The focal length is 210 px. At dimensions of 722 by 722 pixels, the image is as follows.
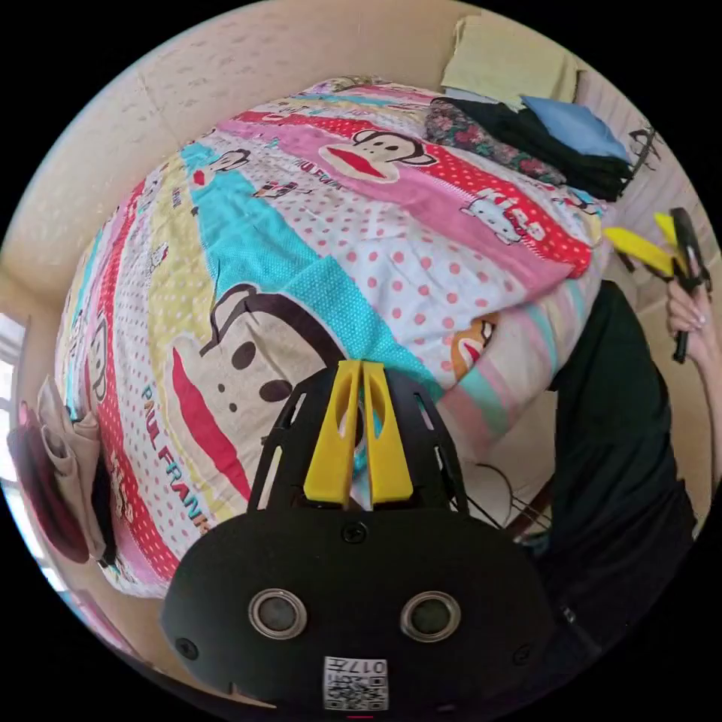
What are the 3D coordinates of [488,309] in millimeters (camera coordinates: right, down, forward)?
(109, -50, 161)

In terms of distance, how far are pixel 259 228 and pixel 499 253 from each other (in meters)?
0.301

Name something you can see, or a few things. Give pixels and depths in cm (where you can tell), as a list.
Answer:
- bright cartoon-print sheet (317,248): 21.6 cm
- pale yellow cloth (504,60)
- folded blue garment (577,126)

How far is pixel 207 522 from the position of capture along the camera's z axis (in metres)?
0.132

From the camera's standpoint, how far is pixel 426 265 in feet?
0.619

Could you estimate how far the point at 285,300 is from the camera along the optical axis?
0.193 m

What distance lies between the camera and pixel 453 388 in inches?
6.44

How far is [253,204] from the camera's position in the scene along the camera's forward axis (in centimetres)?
25.3

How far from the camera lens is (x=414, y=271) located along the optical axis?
192 mm

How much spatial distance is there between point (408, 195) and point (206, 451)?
0.397 m

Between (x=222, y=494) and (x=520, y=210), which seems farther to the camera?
(x=520, y=210)

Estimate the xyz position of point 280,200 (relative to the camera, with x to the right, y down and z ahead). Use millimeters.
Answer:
(-124, -253, 249)

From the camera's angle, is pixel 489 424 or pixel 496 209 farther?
pixel 496 209

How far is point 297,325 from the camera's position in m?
0.184

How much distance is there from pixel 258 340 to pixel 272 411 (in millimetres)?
68

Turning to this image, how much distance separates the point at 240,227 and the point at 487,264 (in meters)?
0.324

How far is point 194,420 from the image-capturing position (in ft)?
0.517

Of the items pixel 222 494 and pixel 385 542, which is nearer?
pixel 385 542
